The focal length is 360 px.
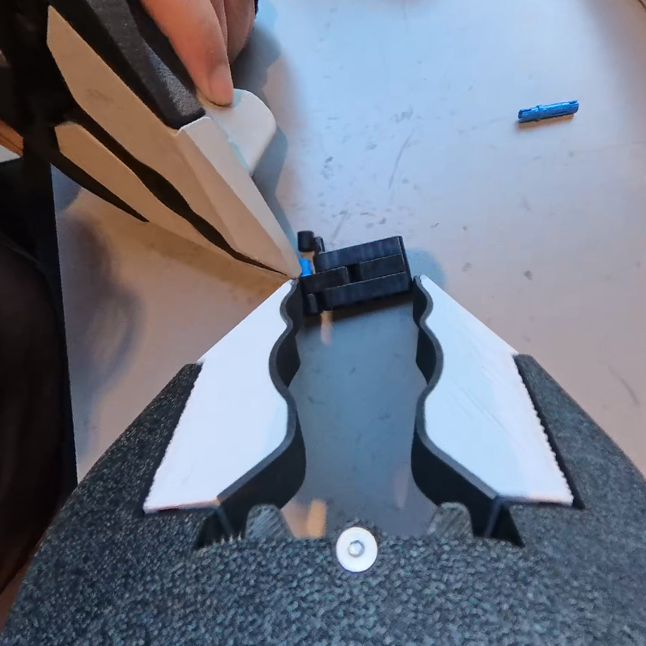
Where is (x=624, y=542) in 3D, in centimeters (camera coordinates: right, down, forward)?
(4.8, 3.5, 5.2)

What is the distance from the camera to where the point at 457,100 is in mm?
160

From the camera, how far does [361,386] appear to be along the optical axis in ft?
0.49

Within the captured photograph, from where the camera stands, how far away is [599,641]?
0.04 metres

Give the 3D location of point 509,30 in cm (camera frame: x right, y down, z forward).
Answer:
(8.9, -13.8, 15.9)

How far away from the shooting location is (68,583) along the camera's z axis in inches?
2.19

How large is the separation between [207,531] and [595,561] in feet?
0.20

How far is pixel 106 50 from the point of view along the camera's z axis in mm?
105

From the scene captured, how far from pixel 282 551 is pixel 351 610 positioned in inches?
0.48

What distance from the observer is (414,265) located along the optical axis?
15.2cm

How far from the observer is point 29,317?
0.28m

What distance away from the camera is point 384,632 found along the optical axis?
43 millimetres

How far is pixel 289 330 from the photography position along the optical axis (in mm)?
106

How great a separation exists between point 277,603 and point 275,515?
0.01 m

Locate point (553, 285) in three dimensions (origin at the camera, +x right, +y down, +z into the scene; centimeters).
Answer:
(9.5, -1.5, 13.6)
